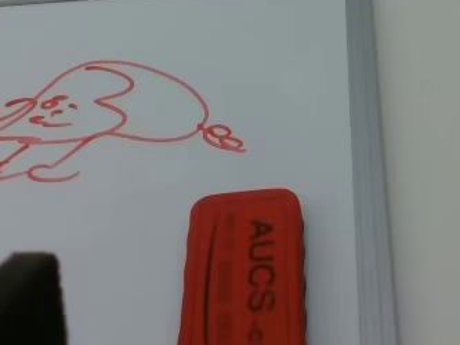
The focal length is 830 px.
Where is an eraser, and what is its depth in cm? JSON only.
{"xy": [243, 312], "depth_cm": 37.7}
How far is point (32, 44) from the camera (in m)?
0.559
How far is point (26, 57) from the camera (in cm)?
55.1
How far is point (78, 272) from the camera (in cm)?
43.2
